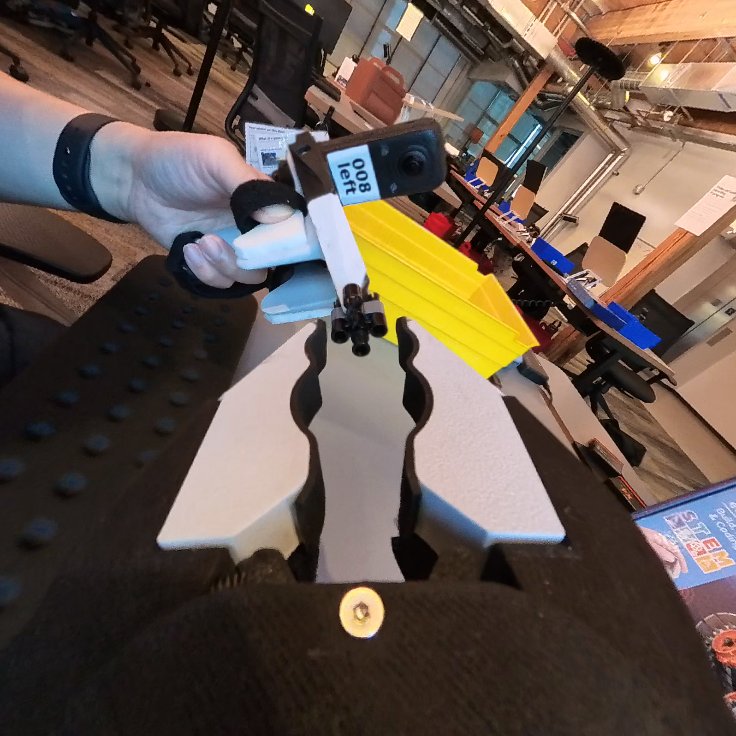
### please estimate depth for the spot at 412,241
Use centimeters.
58 centimeters.

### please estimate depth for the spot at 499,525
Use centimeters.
7 centimeters.

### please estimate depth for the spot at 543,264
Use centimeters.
257 centimeters.

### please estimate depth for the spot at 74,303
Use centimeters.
110 centimeters.

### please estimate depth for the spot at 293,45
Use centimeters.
152 centimeters.

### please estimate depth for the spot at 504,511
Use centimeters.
7 centimeters.

